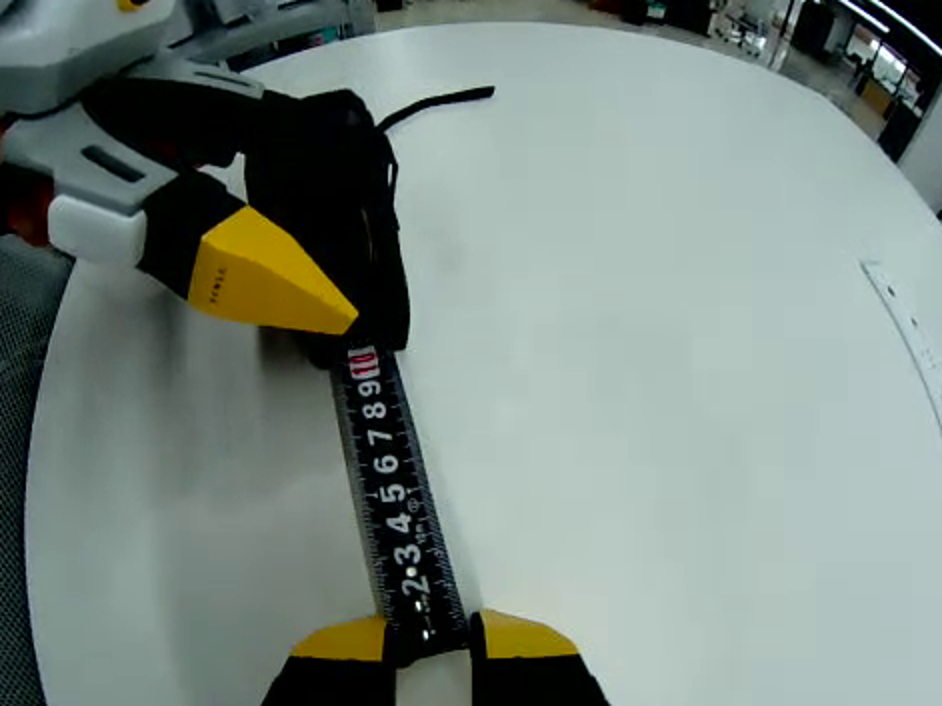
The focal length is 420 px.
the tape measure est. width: 0.023 metres
